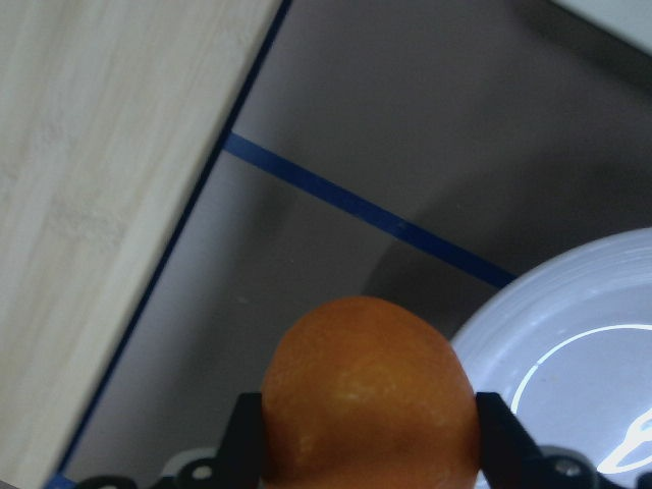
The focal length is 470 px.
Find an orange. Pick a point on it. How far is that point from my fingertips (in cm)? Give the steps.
Where the fingertips would meet: pixel (365, 415), depth ≈ 16.0 cm
Orange: pixel (370, 401), depth ≈ 12.7 cm
Forward = object depth - fingertip depth = 12.7 - 16.0 = -3.3 cm
Right of the fingertips ≈ -0.1 cm
Down from the fingertips ≈ -1.6 cm
Total distance = √(forward² + right² + down²) = √((-3.3)² + (-0.1)² + (-1.6)²) = 3.7 cm
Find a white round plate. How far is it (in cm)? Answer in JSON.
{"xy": [560, 343], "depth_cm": 23.7}
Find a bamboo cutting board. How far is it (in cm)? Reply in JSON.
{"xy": [118, 89], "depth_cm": 21.6}
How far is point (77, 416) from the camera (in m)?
0.267
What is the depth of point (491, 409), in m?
0.139
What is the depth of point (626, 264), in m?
0.206
